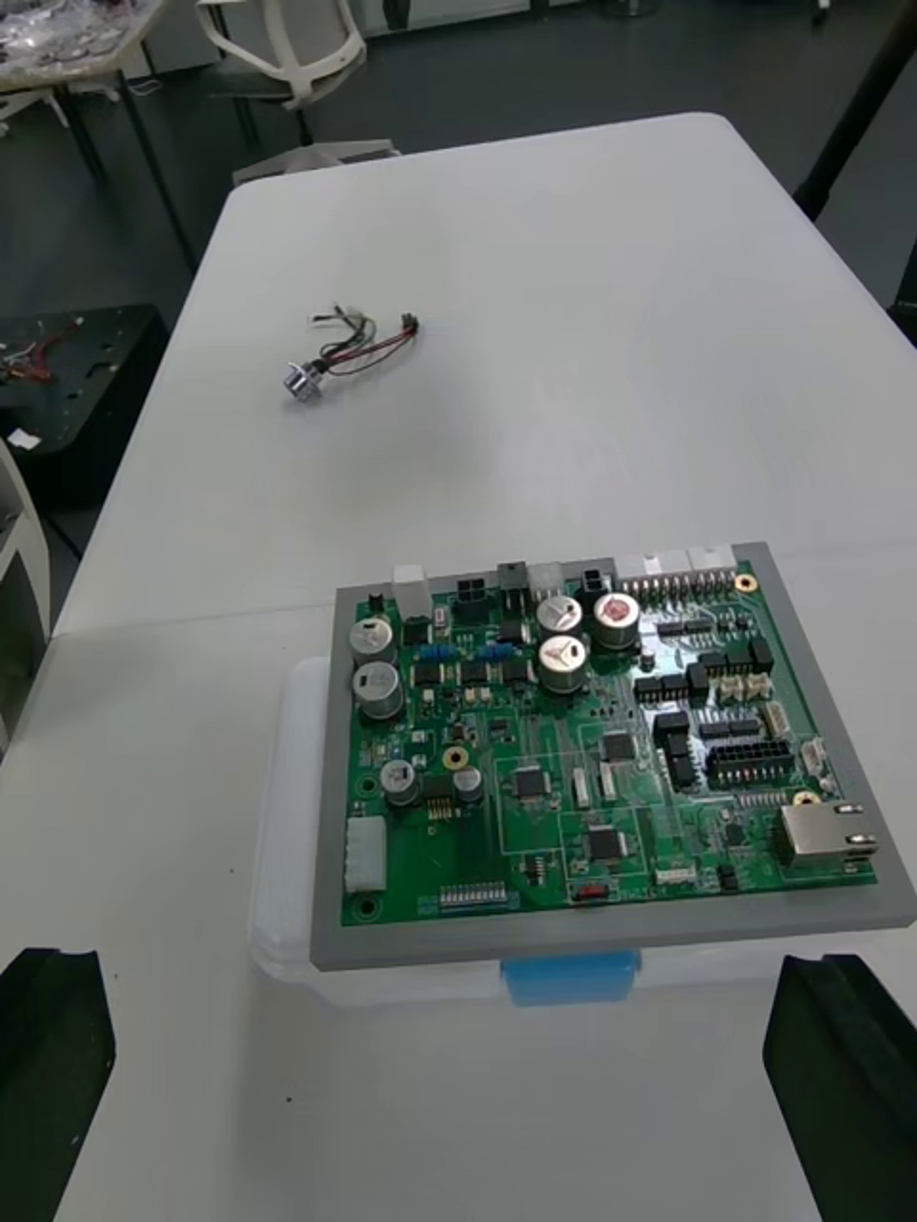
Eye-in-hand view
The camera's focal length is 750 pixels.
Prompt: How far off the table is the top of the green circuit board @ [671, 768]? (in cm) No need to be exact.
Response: Its top is 15cm up.

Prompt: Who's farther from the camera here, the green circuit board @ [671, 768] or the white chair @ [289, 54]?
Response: I'd go with the white chair.

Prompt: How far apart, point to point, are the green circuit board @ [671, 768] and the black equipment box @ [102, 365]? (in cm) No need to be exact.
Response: 203cm

